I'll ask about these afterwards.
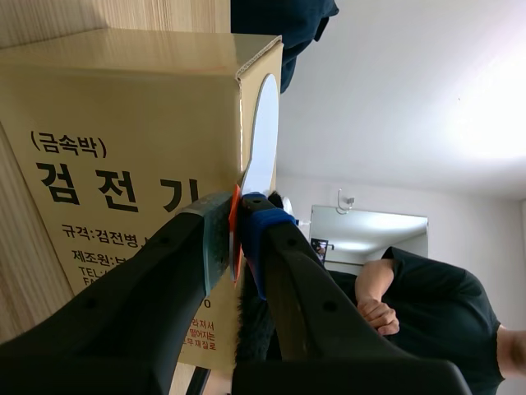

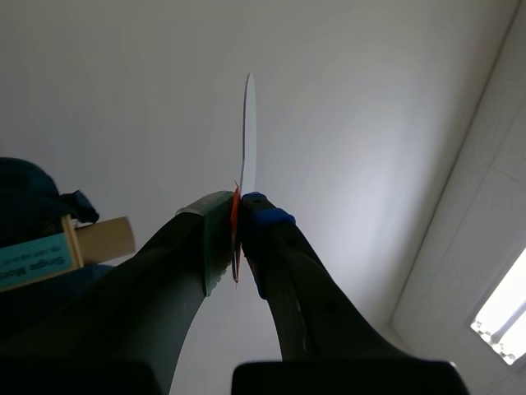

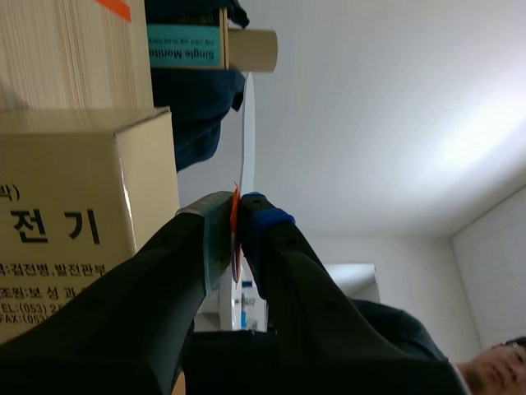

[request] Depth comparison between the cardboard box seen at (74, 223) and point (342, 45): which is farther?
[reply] Point (342, 45).
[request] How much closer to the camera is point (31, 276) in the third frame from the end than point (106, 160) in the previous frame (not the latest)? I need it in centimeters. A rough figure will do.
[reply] 79 cm.
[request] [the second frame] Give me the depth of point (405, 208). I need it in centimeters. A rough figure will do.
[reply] 164 cm.
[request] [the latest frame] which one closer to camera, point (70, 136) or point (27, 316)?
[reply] Point (70, 136).
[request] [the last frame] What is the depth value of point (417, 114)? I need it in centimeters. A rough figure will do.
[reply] 130 cm.
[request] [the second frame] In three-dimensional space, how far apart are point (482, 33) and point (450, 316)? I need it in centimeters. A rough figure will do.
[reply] 147 cm.
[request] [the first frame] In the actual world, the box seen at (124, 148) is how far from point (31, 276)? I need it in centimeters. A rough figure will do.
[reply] 9 cm.
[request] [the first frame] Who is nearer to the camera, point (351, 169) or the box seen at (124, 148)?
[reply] The box seen at (124, 148).
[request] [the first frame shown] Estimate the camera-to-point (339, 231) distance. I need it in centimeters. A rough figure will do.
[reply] 276 cm.
